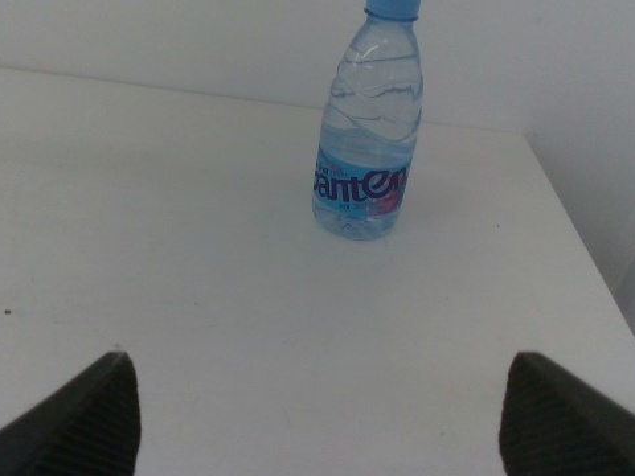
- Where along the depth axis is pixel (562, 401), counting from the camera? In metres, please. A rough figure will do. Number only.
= 0.10
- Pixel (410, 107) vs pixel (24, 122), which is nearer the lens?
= pixel (410, 107)
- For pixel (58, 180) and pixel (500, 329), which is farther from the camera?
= pixel (58, 180)
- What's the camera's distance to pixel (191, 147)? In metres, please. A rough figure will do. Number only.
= 0.51
